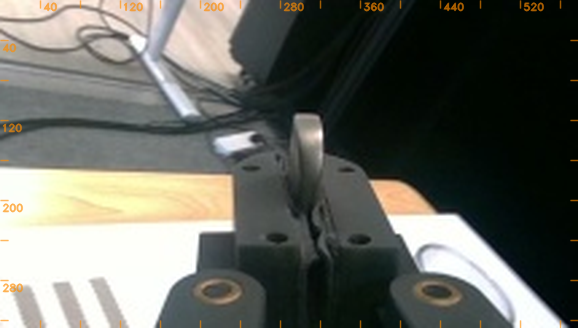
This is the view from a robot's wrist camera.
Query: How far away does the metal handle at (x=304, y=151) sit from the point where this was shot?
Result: 0.099 meters
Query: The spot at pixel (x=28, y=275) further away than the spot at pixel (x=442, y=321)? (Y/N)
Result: Y
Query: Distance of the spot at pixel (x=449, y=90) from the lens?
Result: 1.638 meters
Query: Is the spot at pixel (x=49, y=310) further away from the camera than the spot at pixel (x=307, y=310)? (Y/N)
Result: Y
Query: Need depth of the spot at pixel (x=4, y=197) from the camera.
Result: 0.379 meters
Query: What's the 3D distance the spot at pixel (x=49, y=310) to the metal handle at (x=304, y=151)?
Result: 0.254 meters
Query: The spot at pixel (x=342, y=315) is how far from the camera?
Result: 0.086 meters
